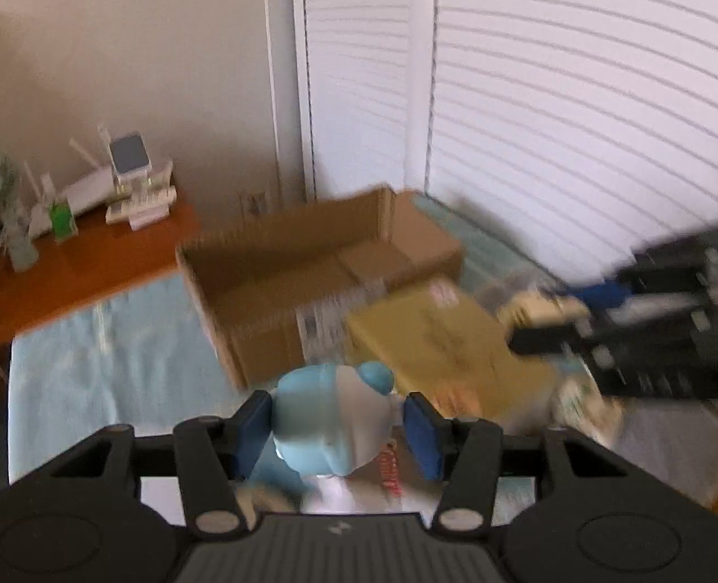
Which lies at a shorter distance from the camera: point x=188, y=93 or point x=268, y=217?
point x=268, y=217

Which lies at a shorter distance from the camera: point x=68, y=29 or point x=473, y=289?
point x=473, y=289

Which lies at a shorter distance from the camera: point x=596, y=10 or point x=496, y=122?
point x=596, y=10

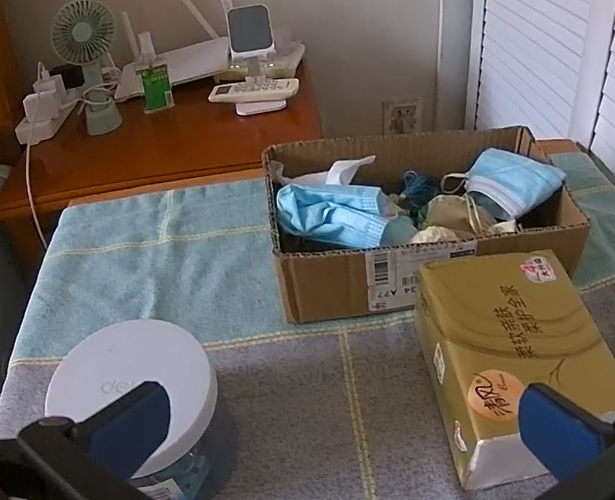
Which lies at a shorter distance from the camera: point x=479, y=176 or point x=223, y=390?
point x=223, y=390

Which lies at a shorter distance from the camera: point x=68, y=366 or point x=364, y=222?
point x=68, y=366

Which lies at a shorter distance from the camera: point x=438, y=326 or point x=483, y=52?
point x=438, y=326

